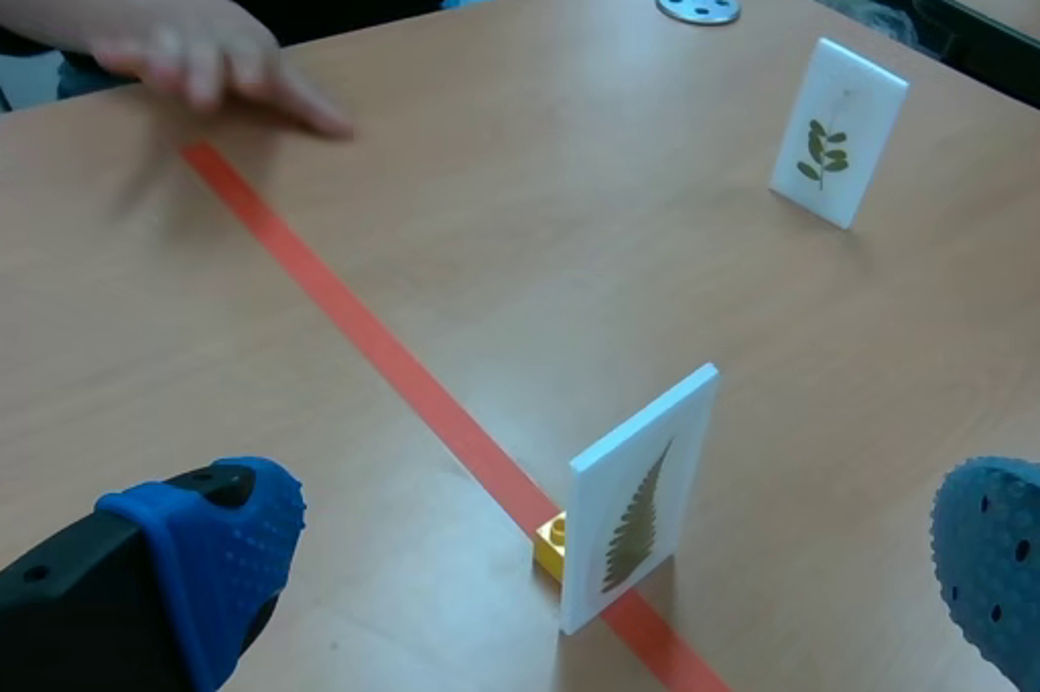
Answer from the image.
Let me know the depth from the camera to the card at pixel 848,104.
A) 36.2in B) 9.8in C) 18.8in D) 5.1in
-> C
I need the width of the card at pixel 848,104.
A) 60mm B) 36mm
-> A
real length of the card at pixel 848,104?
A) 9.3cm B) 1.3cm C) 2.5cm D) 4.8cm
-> A
